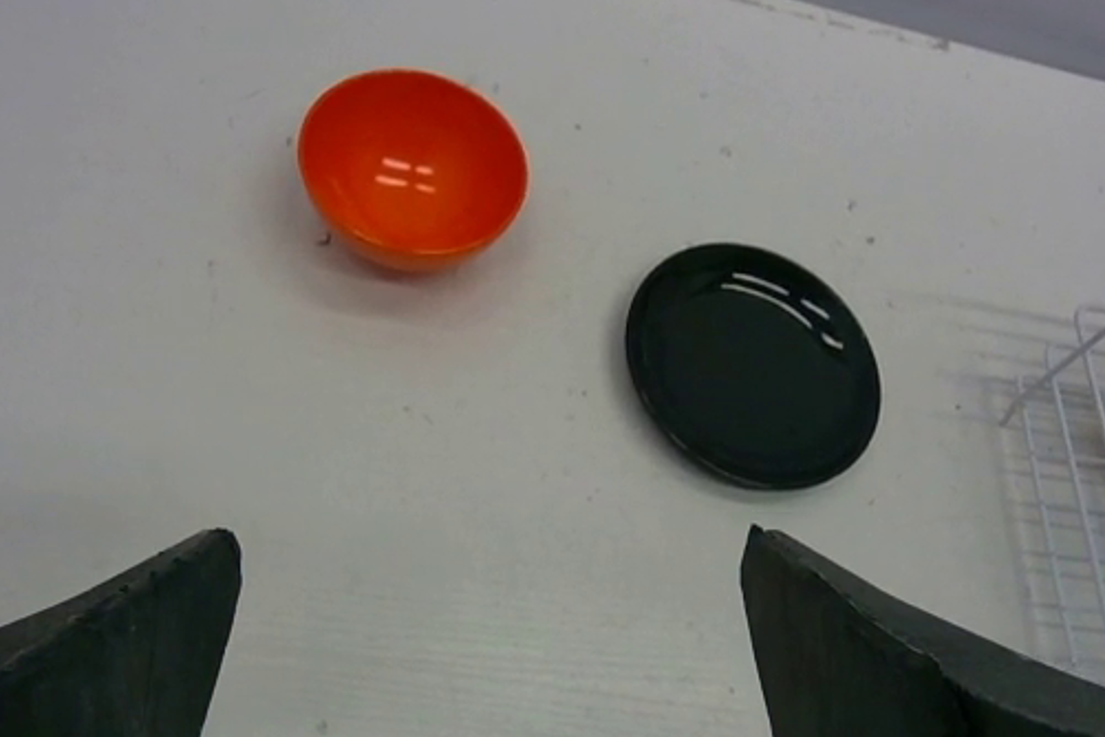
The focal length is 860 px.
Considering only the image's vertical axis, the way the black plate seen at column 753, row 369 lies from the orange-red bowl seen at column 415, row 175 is down.
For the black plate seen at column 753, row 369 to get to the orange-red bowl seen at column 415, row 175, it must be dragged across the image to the left.
